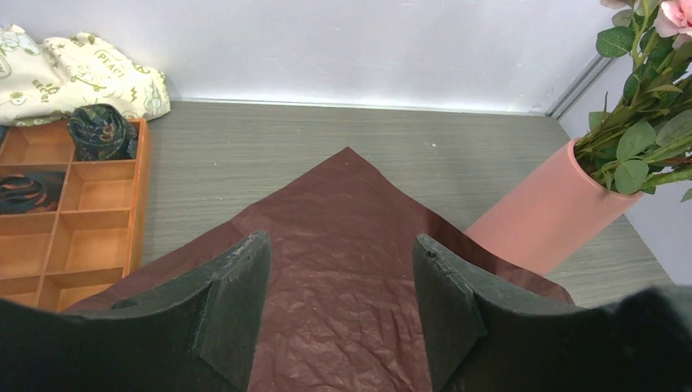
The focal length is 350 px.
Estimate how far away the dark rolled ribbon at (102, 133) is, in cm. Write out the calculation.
Actual size ~ 8.6 cm
Edge pixels: (101, 103), (104, 160)
Size in pixels = sqrt((104 - 101)**2 + (160 - 103)**2) = 57 px
Distance from the camera = focal length * actual size / size in pixels = 350 * 8.6 / 57 = 52.8 cm
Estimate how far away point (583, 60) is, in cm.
80.3
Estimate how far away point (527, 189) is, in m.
0.418
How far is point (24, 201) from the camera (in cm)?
43.0
